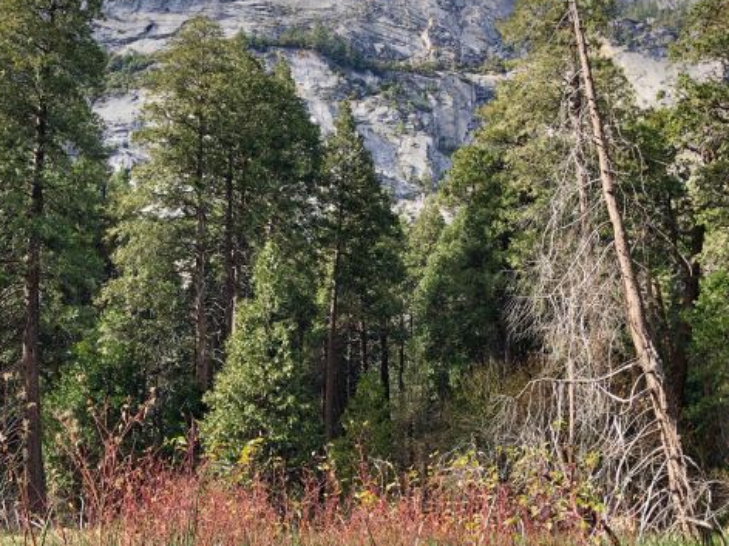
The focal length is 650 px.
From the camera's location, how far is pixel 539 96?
34.1 ft

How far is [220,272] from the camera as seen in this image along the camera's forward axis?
22719mm

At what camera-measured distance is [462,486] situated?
474 centimetres

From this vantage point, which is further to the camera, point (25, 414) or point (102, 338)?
point (102, 338)

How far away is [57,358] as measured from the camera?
2388cm

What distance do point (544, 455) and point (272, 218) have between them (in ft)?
61.9

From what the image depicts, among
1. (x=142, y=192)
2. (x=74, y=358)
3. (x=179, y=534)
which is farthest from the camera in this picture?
(x=74, y=358)

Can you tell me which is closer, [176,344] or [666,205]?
[666,205]

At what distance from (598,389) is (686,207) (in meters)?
12.0

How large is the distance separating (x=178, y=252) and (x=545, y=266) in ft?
52.8

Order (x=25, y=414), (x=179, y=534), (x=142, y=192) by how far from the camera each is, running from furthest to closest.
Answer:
(x=142, y=192)
(x=25, y=414)
(x=179, y=534)

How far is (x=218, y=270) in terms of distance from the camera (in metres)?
22.6

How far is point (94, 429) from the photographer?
851 inches

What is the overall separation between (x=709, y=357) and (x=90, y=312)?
58.9 feet

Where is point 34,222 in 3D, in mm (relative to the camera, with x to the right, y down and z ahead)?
(-7167, -1100, 14236)

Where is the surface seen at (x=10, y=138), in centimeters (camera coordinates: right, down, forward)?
(-796, -304, 1467)

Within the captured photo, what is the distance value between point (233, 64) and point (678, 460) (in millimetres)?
19387

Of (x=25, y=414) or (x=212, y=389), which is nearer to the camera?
(x=25, y=414)

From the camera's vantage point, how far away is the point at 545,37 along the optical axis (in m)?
8.62

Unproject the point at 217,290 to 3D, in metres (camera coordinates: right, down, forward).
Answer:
(-6.00, 0.71, 26.61)

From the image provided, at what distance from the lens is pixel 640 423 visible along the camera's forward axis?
10.4m

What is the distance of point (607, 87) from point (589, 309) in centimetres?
875

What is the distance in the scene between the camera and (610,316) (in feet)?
23.9
